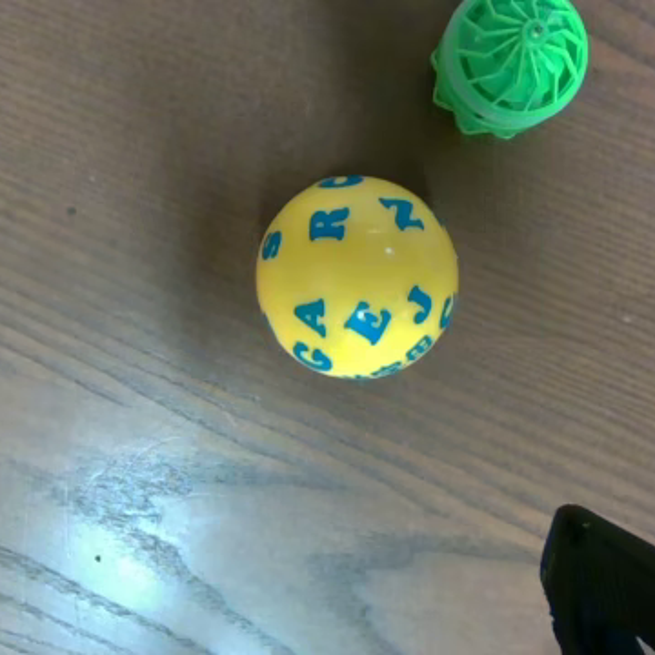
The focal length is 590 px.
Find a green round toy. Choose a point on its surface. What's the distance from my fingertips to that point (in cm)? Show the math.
Where the fingertips would meet: pixel (248, 537), depth ~ 9.5 cm
Green round toy: pixel (510, 57), depth ~ 20.2 cm
Forward = object depth - fingertip depth = 20.2 - 9.5 = 10.7 cm
Right of the fingertips ~ 8.9 cm
Down from the fingertips ~ -12.7 cm
Straight-line distance = sqrt(forward**2 + right**2 + down**2) = sqrt(10.7**2 + 8.9**2 + (-12.7)**2) = 18.8 cm
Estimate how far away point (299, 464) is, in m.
0.232
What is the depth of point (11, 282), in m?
0.229
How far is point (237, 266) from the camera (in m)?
0.230
